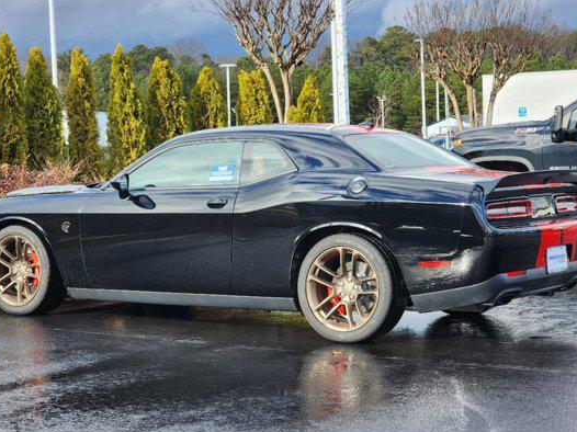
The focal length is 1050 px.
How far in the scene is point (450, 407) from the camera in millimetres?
5454

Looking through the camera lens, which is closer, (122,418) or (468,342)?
(122,418)

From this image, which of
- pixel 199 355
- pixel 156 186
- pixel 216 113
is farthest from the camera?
pixel 216 113

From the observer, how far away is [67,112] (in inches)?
863

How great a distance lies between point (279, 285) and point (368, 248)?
2.56 feet

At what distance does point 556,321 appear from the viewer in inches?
318

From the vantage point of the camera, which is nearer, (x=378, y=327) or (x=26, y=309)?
(x=378, y=327)

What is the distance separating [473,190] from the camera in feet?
22.7

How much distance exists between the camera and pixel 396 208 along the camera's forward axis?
7073 mm

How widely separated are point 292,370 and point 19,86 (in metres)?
15.3

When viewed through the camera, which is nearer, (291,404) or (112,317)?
(291,404)

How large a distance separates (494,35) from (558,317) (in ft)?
135

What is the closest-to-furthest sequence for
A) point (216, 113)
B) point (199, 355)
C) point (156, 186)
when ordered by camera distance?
1. point (199, 355)
2. point (156, 186)
3. point (216, 113)

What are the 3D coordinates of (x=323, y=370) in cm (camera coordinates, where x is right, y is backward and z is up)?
(21, -651, -95)

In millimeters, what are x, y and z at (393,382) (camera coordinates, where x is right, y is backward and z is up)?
(608, -6118, -965)

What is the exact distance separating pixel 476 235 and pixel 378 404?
1.71 meters

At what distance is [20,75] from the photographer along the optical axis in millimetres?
20508

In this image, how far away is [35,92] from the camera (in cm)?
2062

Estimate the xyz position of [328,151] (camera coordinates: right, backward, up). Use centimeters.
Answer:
(29, -768, 47)

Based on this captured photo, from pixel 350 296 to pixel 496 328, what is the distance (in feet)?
4.22

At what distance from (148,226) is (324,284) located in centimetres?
157

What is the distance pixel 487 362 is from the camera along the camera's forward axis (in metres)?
6.62

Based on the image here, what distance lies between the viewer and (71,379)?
6344 millimetres
